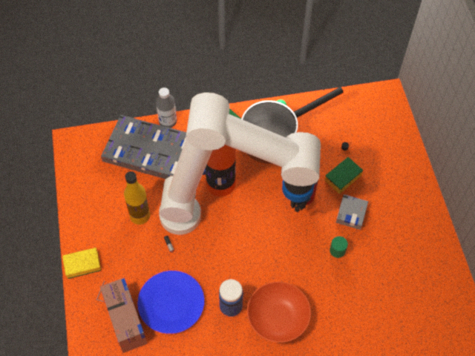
Estimate the jar's real width, not how big it looks in the image. Report lengths in m.

0.06 meters

Estimate the box at (352,211)'s real width, not how big it looks in the image. Report lengths in m.

0.07 meters

Which is the far one, the jar or the bottle at (166,108)?

the bottle

